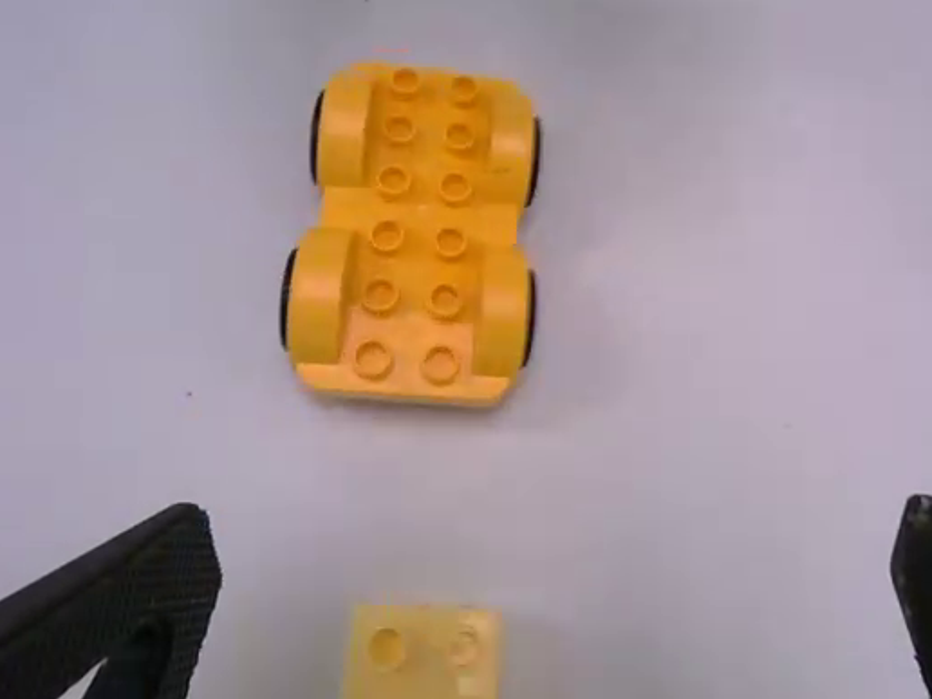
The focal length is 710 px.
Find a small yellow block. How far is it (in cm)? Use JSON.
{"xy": [423, 658], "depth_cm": 14.7}
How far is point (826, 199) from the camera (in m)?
0.238
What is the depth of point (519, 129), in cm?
18.8
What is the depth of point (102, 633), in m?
0.073
